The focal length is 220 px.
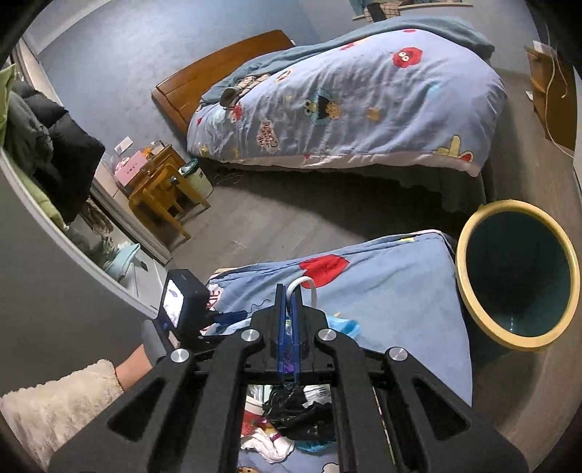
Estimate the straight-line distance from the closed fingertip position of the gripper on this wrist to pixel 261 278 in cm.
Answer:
33.0

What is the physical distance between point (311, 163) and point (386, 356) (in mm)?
729

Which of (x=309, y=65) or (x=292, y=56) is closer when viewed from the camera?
(x=309, y=65)

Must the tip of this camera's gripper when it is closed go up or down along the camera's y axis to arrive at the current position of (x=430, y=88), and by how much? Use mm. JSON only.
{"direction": "up", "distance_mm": 313}

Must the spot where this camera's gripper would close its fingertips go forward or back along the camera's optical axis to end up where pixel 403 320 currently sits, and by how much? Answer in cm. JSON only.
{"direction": "forward", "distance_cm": 14.6}

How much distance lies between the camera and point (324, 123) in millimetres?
605

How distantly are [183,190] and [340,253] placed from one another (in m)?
1.513

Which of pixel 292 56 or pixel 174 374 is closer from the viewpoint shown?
pixel 174 374

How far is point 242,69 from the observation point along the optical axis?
128.2cm

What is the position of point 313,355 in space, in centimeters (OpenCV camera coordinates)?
(0.9, 4.3, 7.4)

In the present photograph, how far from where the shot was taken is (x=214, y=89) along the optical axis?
55.73 inches

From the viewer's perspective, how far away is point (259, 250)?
917 millimetres

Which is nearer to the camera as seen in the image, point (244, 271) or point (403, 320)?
point (403, 320)

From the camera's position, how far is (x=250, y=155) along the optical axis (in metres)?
1.050

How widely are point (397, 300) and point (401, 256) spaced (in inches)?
3.08

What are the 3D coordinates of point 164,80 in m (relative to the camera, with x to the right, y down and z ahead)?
(-1.176, -1.502, 1.481)

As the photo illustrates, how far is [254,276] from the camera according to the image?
0.455 m

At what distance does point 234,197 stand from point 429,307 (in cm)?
128.2

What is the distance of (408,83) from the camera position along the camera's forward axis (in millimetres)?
325

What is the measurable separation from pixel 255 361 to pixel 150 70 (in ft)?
8.070

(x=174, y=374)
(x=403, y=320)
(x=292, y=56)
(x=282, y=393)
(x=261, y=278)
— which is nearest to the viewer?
(x=174, y=374)

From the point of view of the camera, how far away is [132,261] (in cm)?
82.9

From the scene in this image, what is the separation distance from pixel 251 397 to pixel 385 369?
296 mm

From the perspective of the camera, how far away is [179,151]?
6.025ft

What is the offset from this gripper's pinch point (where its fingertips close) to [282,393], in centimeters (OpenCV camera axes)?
(-0.9, 17.4, 12.2)

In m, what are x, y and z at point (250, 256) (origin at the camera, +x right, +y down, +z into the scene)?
(-0.156, 0.074, 0.919)

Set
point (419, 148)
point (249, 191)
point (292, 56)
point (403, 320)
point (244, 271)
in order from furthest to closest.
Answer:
1. point (249, 191)
2. point (292, 56)
3. point (244, 271)
4. point (419, 148)
5. point (403, 320)
